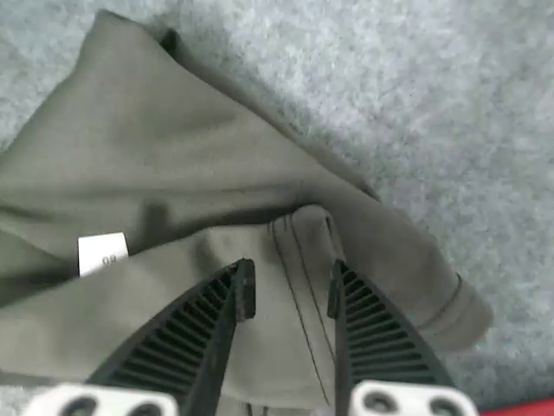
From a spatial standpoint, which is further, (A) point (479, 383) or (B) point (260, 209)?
(A) point (479, 383)

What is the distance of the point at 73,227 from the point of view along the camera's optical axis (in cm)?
15.0

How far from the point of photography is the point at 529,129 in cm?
16.7

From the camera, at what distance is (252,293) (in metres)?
0.123

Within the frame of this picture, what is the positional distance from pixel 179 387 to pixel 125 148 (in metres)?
0.091

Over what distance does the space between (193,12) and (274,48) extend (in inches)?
1.29

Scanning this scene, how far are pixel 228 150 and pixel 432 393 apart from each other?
0.101m

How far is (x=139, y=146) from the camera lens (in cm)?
14.2

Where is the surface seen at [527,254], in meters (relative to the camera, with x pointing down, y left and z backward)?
(0.021, -0.113, -0.182)

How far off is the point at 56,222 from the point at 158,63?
0.071 m

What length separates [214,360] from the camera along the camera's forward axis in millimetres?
93

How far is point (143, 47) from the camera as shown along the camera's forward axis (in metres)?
0.131

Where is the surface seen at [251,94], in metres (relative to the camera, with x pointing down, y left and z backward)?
(-0.046, 0.014, -0.156)

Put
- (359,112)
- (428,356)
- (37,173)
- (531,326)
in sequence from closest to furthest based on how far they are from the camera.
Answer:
(428,356), (37,173), (359,112), (531,326)

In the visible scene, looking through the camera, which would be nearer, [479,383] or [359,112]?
[359,112]

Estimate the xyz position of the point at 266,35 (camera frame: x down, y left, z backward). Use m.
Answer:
(-0.066, 0.007, -0.151)

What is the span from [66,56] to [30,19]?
1.8cm

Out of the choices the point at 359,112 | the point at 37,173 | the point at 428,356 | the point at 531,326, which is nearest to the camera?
the point at 428,356

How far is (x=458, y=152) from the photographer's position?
0.168m

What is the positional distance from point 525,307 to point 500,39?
0.406 ft

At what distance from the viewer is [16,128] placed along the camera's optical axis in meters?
0.154

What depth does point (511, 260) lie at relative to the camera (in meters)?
0.183

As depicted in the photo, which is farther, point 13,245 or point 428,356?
point 13,245
